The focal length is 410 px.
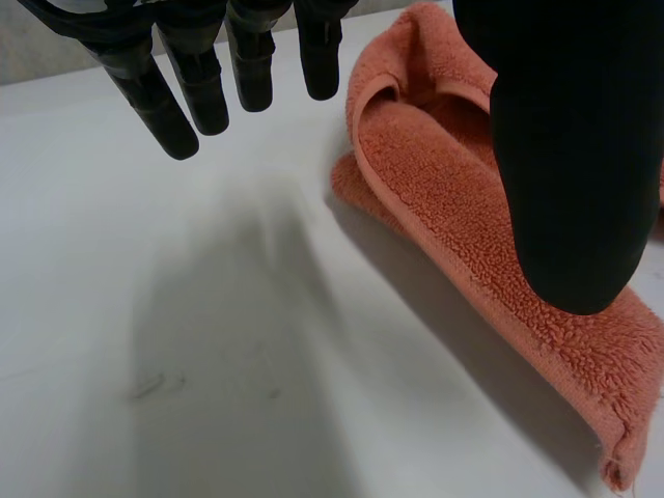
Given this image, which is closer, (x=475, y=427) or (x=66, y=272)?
(x=475, y=427)

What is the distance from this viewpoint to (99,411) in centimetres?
15.8

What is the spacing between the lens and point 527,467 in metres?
0.132

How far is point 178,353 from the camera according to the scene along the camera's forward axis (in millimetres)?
173

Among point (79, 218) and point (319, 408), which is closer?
point (319, 408)

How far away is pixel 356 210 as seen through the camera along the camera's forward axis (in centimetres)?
23.1

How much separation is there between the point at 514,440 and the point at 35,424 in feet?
0.584

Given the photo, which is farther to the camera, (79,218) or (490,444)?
(79,218)

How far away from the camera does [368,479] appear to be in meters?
0.131

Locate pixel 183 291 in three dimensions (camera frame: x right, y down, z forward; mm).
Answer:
(-73, 19, 198)

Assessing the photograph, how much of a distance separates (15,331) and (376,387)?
6.76 inches

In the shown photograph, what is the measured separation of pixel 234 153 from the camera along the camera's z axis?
0.979ft

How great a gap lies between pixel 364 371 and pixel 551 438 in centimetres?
6.8

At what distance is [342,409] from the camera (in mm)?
149

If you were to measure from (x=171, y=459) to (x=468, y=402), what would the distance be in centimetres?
10.8

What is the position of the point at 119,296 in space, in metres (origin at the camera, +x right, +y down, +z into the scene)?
(-0.106, 0.022, 0.202)

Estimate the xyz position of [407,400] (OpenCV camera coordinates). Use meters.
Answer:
(0.027, 0.055, 0.149)

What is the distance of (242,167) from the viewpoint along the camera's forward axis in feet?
0.918

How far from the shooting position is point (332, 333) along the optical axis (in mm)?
173

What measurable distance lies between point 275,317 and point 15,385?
11.2cm

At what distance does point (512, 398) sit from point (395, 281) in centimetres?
6.8
